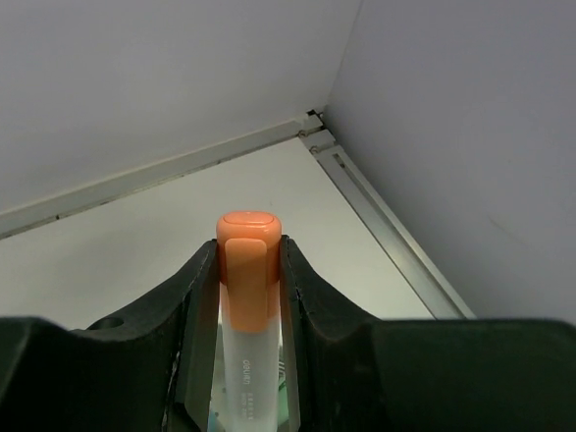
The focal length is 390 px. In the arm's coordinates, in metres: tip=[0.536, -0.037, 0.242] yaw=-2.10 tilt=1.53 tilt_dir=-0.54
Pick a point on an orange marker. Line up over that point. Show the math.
Orange marker: pixel (247, 235)
Where the gripper would land: (250, 249)
Offset right in the picture: about -0.001 m
Offset up in the picture: about -0.002 m
Picture right, in the arm's axes = (cos(yaw), sin(yaw)) = (cos(-2.10), sin(-2.10)) = (-0.505, -0.863)
Picture up, in the arm's axes = (-sin(yaw), cos(yaw)) = (0.863, -0.505)
Move = offset right * picture right + offset up * picture up = -0.001 * (-0.505, -0.863) + (-0.002) * (0.863, -0.505) = (-0.001, 0.002) m
New position = tip + move = (0.536, -0.037) + (-0.001, 0.002) = (0.535, -0.035) m
Length of the move = sqrt((-0.001)^2 + 0.002^2) = 0.002 m
Lined up before the move (within 0.02 m)? 0.002 < 0.02, so yes
